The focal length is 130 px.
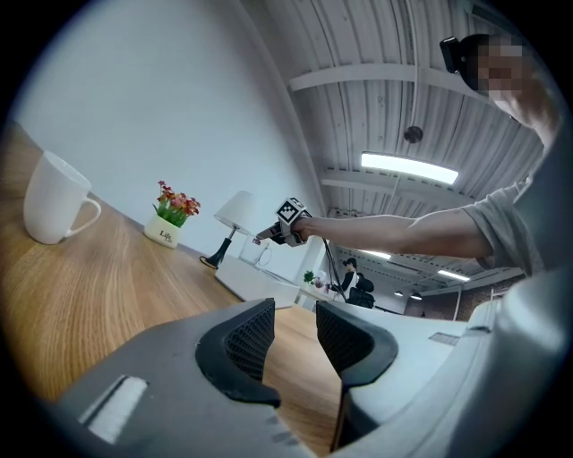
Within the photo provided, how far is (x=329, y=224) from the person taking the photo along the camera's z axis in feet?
1.287

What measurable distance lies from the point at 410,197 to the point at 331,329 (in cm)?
249.0

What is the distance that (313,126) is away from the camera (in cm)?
178.0

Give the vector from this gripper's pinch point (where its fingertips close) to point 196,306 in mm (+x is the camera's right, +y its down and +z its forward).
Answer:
(-159, 74, 67)

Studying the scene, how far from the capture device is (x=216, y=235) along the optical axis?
116.9 cm

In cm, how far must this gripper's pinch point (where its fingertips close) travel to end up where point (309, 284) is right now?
189.7

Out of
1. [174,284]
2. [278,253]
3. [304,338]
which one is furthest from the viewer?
[278,253]

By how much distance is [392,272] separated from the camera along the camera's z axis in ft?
12.228

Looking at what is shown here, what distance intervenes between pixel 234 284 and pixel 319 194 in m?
2.603

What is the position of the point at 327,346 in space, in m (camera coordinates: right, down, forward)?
(0.029, 0.091, 0.082)

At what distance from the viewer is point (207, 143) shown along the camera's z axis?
87.0 cm

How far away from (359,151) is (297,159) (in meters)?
1.004

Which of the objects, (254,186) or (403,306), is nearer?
(254,186)

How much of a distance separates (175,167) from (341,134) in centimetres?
212.4

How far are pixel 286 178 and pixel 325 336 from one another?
1.910m

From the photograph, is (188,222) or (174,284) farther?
(188,222)

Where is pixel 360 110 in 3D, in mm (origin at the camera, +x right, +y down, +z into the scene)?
(922, -1530, 1285)

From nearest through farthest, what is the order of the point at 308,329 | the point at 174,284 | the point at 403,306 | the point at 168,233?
1. the point at 174,284
2. the point at 308,329
3. the point at 168,233
4. the point at 403,306

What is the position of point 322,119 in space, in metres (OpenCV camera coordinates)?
(0.498, -1.613, 1.638)

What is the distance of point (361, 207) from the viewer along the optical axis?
9.594 feet

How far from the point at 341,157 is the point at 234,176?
6.110 feet

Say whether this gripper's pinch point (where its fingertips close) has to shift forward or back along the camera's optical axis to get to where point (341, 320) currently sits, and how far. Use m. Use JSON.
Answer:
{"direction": "back", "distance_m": 0.039}

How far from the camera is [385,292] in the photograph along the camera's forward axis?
140.68 inches

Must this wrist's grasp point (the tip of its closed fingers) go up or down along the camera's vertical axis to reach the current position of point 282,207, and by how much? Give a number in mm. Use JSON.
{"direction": "up", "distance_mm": 117}

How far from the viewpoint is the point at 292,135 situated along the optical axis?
1656 mm

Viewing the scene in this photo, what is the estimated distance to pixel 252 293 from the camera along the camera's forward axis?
30.6 centimetres

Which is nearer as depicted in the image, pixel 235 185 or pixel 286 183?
pixel 235 185
